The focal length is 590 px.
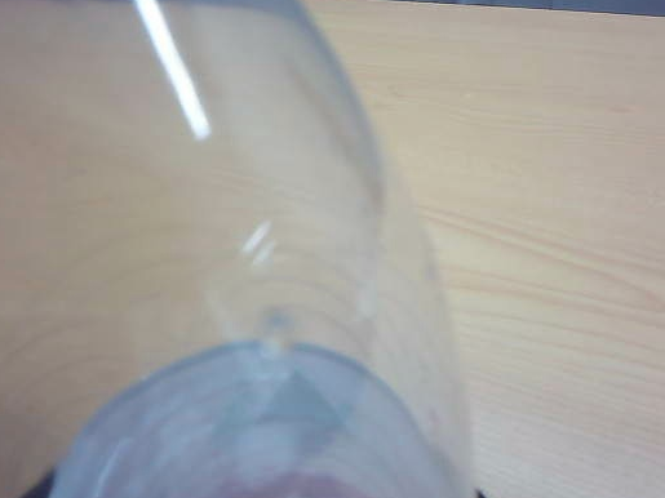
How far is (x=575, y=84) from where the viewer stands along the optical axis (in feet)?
1.458

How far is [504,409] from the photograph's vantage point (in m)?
0.236

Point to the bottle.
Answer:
(225, 252)

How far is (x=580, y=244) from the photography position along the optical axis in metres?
0.307

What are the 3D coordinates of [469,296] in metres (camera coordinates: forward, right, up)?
(0.286, 0.066, -0.023)

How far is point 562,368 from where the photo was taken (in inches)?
9.83

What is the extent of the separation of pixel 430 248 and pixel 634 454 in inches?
5.33

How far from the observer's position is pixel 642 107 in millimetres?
408

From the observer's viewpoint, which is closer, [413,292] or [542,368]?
[542,368]

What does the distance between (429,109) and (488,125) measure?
49 millimetres

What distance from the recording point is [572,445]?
22.2 centimetres

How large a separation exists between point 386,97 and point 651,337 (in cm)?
27.0

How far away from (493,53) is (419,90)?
92mm

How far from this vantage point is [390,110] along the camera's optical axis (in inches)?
17.28

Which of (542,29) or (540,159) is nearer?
(540,159)

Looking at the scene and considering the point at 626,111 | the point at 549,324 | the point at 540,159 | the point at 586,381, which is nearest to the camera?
the point at 586,381

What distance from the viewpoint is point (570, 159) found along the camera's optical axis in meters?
0.368

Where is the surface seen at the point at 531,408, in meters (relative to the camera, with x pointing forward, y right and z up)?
(0.236, 0.079, -0.063)
